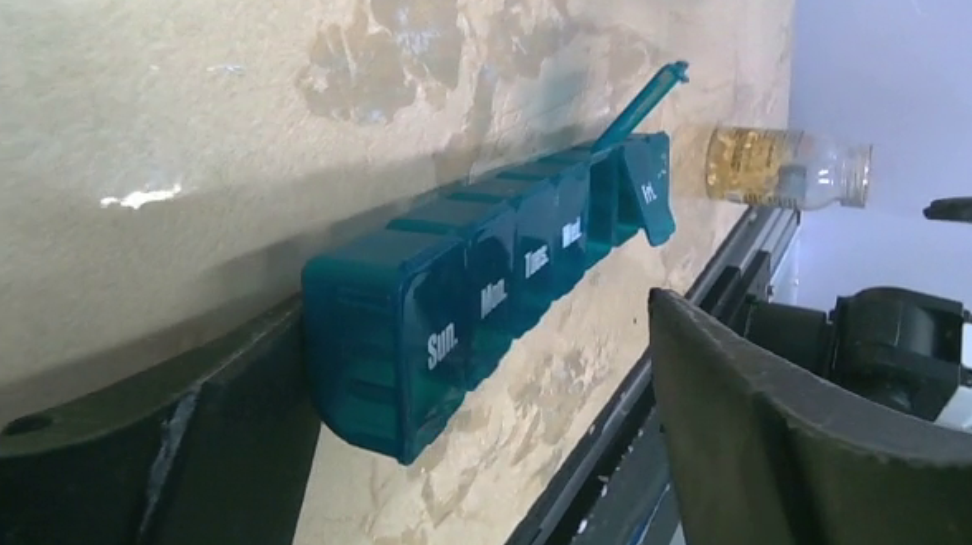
| the bottle left/right of gripper | Right |
| the bottle forward offset from the fingertips along the gripper's axis | 19.5 centimetres |
